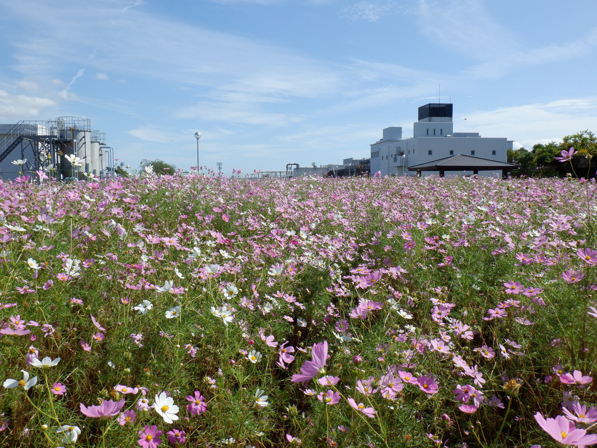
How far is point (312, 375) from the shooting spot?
991 mm

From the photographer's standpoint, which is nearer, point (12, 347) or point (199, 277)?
point (12, 347)

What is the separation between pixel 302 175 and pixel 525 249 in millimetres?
7682

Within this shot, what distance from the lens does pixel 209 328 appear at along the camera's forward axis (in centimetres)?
166

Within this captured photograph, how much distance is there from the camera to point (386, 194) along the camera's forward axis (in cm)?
521

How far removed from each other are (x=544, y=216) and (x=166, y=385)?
3.42 meters

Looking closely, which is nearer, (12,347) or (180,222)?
(12,347)

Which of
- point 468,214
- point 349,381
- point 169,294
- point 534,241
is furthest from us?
point 468,214

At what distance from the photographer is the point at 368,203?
4.68 meters

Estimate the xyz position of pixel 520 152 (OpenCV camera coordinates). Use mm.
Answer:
(22766, -7307, 41864)

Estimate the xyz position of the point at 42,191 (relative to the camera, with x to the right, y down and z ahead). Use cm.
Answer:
(-213, -27, 326)

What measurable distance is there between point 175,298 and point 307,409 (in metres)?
0.76

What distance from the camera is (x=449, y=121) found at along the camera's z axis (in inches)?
2216

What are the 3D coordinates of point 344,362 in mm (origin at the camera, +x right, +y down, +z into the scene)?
(173, 529, 1541)

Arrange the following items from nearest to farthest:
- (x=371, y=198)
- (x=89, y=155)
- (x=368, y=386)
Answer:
1. (x=368, y=386)
2. (x=371, y=198)
3. (x=89, y=155)

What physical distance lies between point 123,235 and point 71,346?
0.63 meters

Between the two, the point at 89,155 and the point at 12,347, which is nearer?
the point at 12,347

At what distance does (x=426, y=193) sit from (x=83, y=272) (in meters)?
4.42

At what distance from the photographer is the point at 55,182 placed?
4.23 m

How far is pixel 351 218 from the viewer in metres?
3.92

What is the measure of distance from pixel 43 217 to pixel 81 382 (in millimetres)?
963

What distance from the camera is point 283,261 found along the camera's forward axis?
2.31 m

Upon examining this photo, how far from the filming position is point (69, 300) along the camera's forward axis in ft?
5.54
